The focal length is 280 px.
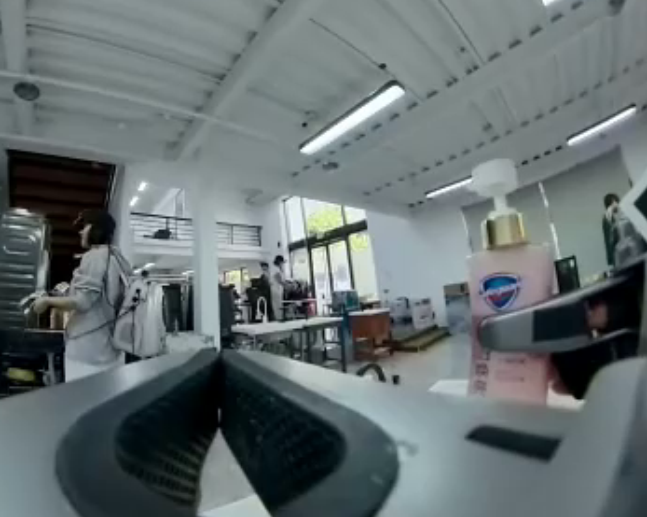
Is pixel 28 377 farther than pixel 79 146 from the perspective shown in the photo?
No

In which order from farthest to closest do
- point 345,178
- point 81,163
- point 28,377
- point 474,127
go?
point 345,178 → point 474,127 → point 81,163 → point 28,377

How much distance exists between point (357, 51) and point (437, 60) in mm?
845

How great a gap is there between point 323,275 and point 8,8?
19.205 ft

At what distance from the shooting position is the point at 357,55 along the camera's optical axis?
6.913 ft

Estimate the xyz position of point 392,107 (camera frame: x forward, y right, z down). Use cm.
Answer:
(300.5, 85.5, -163.1)

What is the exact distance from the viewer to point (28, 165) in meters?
1.935

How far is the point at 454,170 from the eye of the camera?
508.2 centimetres

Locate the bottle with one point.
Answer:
(511, 374)

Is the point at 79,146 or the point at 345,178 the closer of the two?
the point at 79,146

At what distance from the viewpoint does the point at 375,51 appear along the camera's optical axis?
82.52 inches

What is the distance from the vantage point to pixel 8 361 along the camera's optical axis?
141.1cm

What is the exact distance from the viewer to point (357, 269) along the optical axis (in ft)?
19.420

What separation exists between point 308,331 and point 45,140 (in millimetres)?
3806

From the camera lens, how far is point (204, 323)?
284.5 cm

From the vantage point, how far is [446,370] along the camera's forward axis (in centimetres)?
385.9

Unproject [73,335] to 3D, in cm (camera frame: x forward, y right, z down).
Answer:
(105.4, -120.8, 45.7)

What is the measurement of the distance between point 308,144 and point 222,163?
127.9 centimetres
